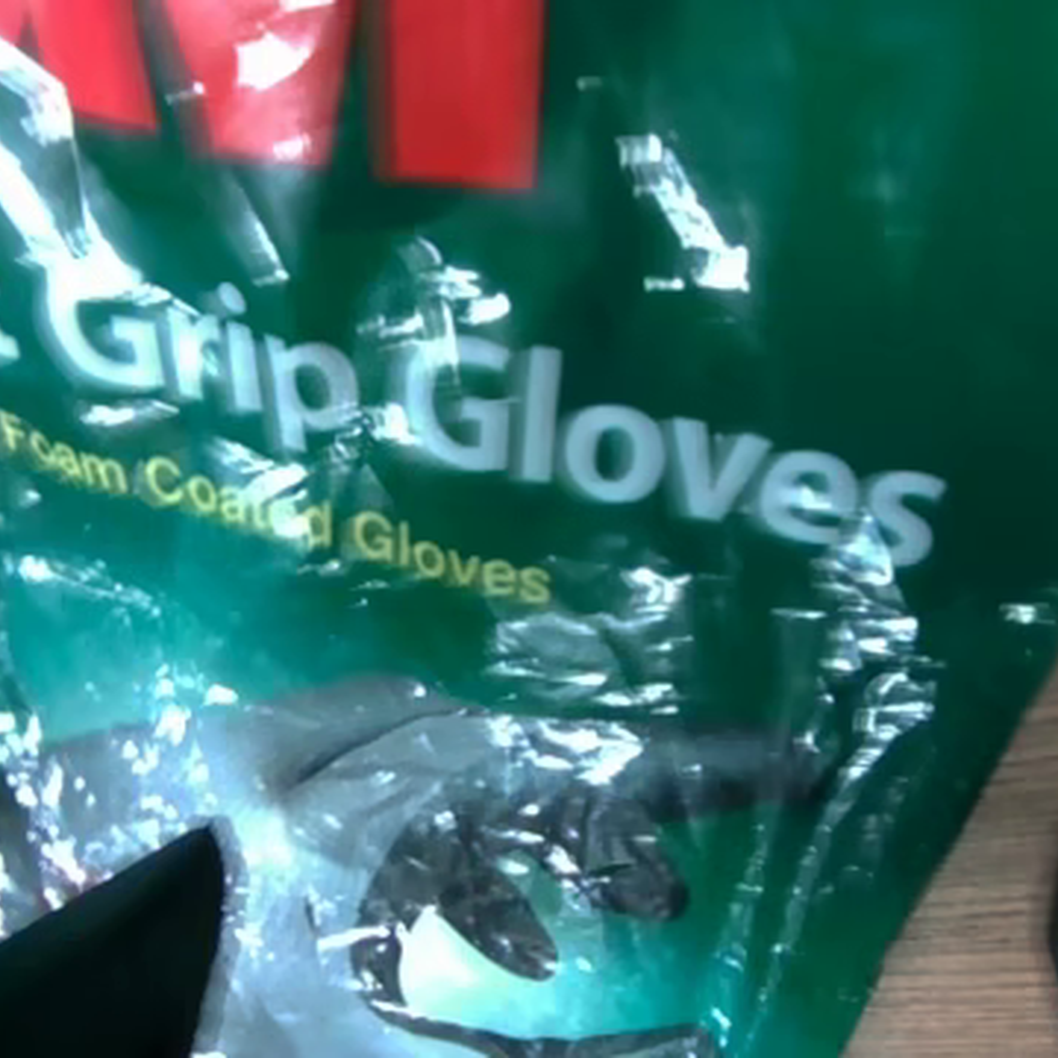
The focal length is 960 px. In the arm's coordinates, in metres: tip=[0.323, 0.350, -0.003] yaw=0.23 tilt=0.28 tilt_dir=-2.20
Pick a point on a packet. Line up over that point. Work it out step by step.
Packet: pixel (448, 442)
Going straight down, the gripper lands at: (637, 876)
Gap right in the image ≈ -0.013 m
Gap up in the image ≈ 0.049 m
Image right, in the arm's axes = (cos(yaw), sin(yaw)) = (cos(0.23), sin(0.23)) = (0.974, 0.228)
Image up, in the arm's axes = (-sin(yaw), cos(yaw)) = (-0.228, 0.974)
Move = gap right * image right + gap up * image up = -0.013 * (0.974, 0.228) + 0.049 * (-0.228, 0.974) = (-0.024, 0.045) m
Target = tip + move = (0.323, 0.350) + (-0.024, 0.045) = (0.299, 0.395) m
Length of the move = sqrt((-0.024)^2 + 0.045^2) = 0.051 m
Lined up to begin with (within 0.02 m)? 0.051 >= 0.02, so no
